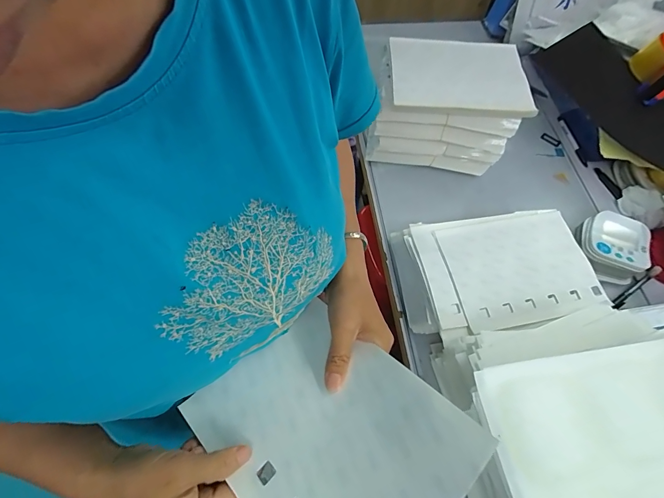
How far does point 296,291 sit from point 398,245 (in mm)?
339

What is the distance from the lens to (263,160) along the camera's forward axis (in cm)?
23.4

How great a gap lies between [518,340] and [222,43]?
0.42 meters

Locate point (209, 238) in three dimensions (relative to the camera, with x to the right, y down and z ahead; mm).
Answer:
(-82, -7, 237)

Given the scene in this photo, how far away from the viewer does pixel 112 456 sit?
0.29 metres

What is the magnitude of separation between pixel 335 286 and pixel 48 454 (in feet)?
0.87

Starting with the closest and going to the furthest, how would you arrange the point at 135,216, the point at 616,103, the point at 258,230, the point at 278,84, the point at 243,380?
the point at 135,216
the point at 278,84
the point at 258,230
the point at 243,380
the point at 616,103

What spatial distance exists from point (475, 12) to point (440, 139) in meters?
0.95

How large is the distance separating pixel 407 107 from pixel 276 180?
415 millimetres

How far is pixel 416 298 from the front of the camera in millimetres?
546

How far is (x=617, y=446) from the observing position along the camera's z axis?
13.18 inches

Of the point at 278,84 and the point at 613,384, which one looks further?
the point at 613,384

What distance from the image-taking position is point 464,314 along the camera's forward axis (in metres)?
0.51

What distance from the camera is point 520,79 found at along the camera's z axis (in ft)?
1.86

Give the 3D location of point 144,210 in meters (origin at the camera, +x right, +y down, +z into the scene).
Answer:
(-0.109, -0.022, 0.206)

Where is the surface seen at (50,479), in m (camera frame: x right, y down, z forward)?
(-0.213, 0.175, 0.268)

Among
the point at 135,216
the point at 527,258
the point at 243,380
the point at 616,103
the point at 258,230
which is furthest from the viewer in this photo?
the point at 616,103

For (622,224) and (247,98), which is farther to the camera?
(622,224)

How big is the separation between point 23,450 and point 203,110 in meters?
0.29

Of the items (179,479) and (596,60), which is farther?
(596,60)

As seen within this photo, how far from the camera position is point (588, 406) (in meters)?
0.35

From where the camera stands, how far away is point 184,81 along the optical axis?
0.628 ft

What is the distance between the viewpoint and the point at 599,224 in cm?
58.0
